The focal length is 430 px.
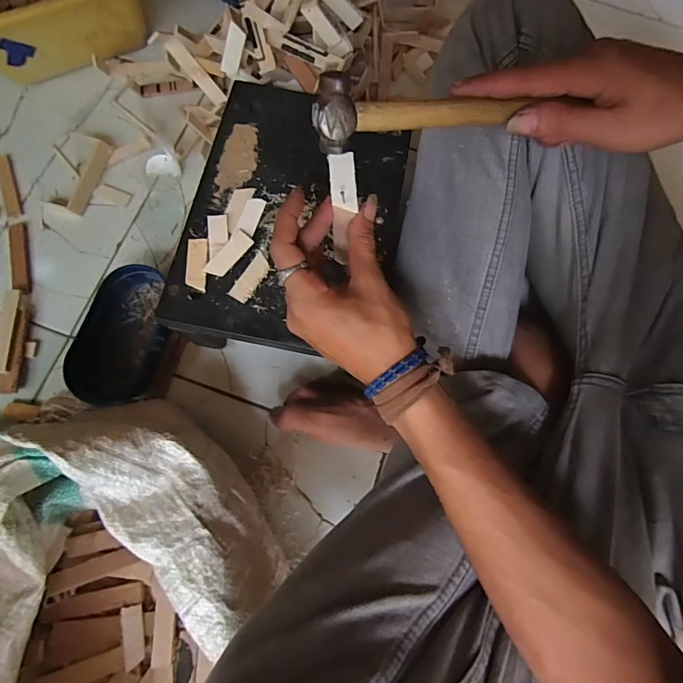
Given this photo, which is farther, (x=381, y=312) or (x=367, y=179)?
(x=367, y=179)

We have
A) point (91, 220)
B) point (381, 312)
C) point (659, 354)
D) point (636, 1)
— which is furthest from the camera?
point (636, 1)

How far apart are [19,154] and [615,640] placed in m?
0.774

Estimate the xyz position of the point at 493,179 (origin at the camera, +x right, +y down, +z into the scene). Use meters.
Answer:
(0.144, -0.154, 0.382)

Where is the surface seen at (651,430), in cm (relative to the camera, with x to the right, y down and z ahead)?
(24.1, 6.6, 33.8)

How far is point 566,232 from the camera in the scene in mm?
406

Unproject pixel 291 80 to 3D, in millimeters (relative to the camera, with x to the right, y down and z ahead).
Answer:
(-59, -314, 474)

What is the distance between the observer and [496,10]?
347 millimetres

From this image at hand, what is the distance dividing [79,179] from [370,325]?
49.4cm

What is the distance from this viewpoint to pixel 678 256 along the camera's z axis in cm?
39.3

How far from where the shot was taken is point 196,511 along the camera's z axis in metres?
0.370

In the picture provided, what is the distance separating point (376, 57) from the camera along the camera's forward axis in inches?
21.48

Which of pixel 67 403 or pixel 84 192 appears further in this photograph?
pixel 84 192

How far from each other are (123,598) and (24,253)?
1.346 feet

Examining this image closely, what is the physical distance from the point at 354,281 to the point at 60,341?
41.0 centimetres

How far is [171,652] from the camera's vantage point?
44.0 cm

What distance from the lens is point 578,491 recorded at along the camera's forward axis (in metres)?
0.338

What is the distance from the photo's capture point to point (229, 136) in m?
0.422

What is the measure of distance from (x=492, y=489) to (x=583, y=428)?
136 millimetres

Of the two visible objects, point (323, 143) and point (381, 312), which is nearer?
point (323, 143)

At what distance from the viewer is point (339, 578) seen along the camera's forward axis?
11.05 inches

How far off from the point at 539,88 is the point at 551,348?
265mm

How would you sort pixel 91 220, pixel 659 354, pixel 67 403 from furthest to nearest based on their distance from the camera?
pixel 91 220 > pixel 67 403 > pixel 659 354
